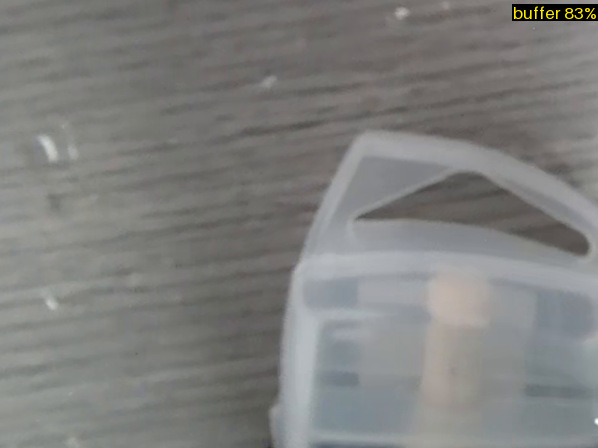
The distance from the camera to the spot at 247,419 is 97 mm.
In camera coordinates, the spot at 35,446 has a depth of 106 mm.
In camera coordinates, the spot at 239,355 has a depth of 92 mm.
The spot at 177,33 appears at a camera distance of 72 mm.
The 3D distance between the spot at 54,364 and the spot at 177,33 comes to 50 mm.
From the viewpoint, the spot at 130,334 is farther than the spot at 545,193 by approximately 22 mm.
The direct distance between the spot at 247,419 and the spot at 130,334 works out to 20 mm.
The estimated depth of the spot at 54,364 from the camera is 98 mm.
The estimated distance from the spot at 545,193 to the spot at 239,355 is 47 mm.
